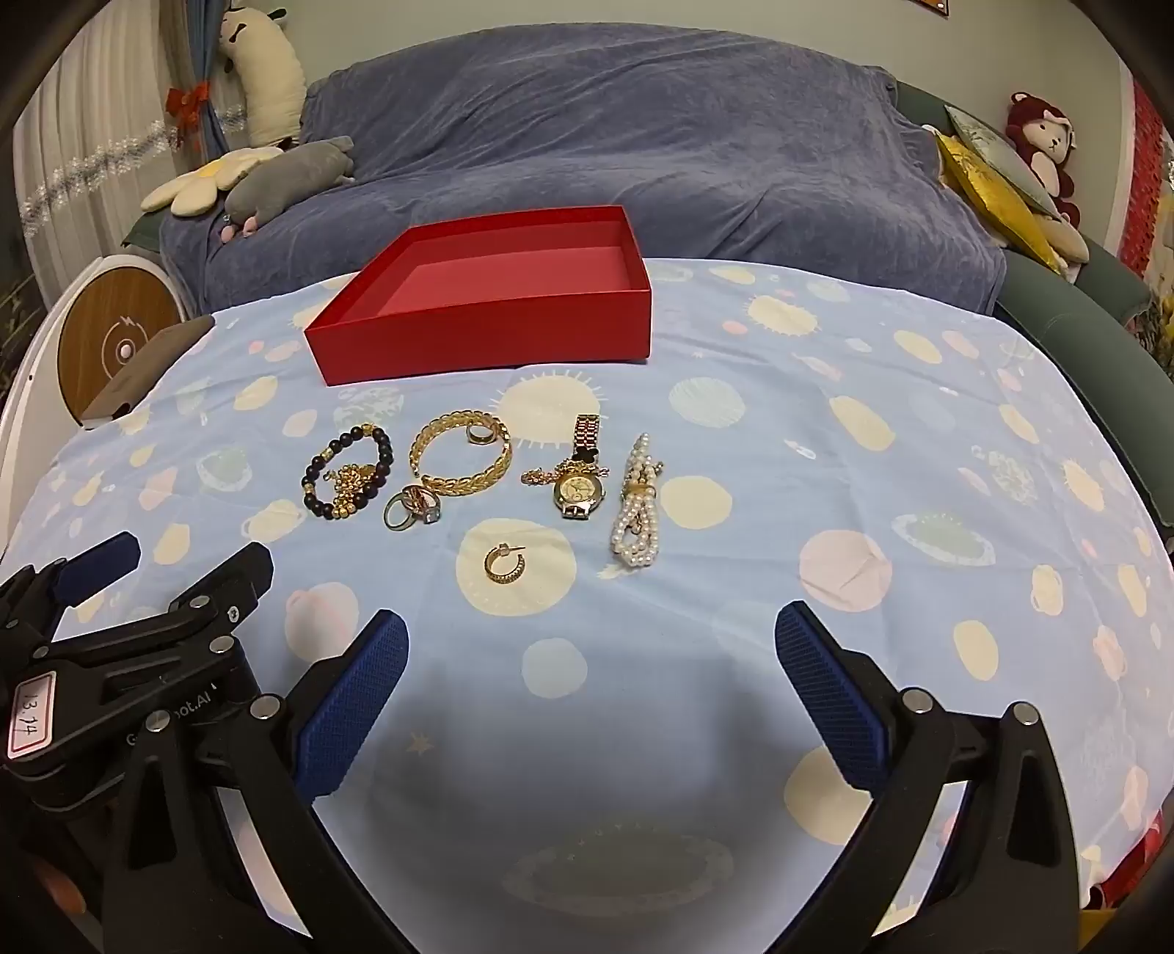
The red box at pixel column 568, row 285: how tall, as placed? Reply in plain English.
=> I'd say 49 mm.
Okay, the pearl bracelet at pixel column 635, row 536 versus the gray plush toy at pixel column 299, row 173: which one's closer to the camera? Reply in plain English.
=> The nearer one is the pearl bracelet.
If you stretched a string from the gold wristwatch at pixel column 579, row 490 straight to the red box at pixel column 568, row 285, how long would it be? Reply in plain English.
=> I'd say 246 mm.
